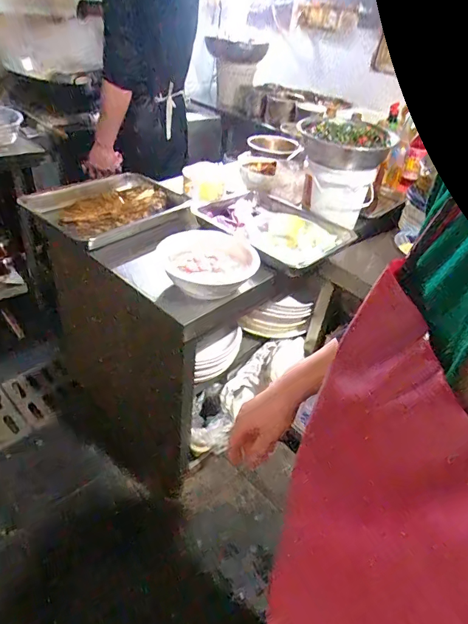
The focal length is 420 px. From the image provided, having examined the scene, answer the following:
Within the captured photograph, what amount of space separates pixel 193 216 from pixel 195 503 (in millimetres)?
895

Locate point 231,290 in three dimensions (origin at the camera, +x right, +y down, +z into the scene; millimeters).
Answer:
(-5, -46, 881)

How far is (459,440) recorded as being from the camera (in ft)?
0.63

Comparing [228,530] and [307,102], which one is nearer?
[228,530]

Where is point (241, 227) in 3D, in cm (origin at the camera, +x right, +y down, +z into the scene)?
(2.0, -22.6, 110.9)

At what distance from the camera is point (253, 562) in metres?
1.23

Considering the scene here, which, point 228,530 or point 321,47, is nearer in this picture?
point 228,530

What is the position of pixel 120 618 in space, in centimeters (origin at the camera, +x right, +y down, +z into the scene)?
(-29.4, 79.0, 107.2)

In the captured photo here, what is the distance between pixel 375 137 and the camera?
1150mm

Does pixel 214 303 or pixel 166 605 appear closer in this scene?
pixel 214 303

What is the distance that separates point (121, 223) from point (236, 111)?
151.1 centimetres

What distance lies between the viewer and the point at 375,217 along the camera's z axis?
1.31 metres

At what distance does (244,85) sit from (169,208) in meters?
1.42

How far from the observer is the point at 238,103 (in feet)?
7.35

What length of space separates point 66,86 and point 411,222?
1.02 meters

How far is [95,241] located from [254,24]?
1854mm

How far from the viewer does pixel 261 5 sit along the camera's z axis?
7.144 ft

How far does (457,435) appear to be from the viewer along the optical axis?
0.637 feet

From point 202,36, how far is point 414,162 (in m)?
1.39

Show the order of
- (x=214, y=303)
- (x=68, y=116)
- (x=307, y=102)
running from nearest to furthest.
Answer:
(x=214, y=303)
(x=68, y=116)
(x=307, y=102)

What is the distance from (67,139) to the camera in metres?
1.30

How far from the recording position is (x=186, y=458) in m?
1.21

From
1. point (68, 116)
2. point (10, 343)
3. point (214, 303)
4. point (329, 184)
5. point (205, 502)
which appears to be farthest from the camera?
point (10, 343)
